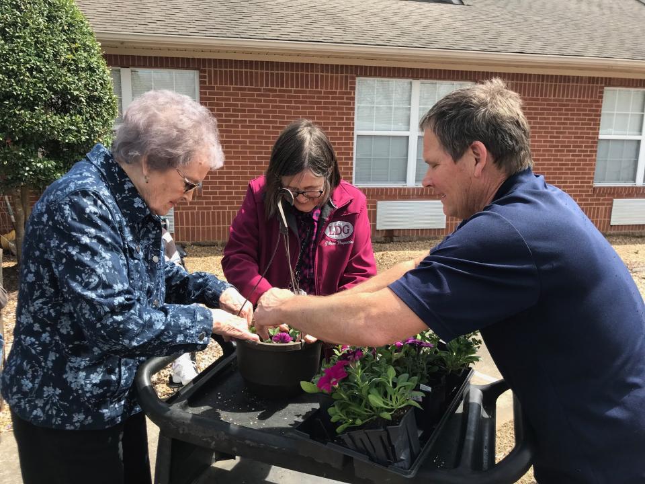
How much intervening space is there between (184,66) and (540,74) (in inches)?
227

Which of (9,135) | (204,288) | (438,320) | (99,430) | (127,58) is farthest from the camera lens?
(127,58)

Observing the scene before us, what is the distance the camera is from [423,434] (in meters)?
1.52

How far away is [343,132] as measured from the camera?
27.5 feet

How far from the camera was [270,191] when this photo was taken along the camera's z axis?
2.57 metres

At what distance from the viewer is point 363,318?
1.38 meters

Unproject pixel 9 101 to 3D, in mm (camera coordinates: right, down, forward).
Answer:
(-3134, -1411, 5355)

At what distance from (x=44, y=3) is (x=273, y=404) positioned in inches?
221

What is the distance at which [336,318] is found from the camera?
143 cm

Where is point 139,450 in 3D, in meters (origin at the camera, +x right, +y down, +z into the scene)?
(-0.68, 0.77, 1.98)

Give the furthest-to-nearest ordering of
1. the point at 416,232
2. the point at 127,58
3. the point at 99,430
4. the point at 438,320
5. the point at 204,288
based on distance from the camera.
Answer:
the point at 416,232
the point at 127,58
the point at 204,288
the point at 99,430
the point at 438,320

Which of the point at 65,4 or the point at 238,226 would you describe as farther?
the point at 65,4

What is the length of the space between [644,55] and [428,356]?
9.63m

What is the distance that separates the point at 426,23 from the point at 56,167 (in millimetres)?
6435

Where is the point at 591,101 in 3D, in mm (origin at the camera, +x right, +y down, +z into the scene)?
(4661, -2438, 9258)

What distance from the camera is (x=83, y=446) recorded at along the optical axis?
174 centimetres

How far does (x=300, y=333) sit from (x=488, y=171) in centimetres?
80

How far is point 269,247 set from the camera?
2670 mm

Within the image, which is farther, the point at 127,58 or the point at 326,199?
the point at 127,58

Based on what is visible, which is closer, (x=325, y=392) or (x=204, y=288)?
(x=325, y=392)

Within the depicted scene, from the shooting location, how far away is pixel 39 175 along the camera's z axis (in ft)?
18.3

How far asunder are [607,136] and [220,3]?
717 centimetres

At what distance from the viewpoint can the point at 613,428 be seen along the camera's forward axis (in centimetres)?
139
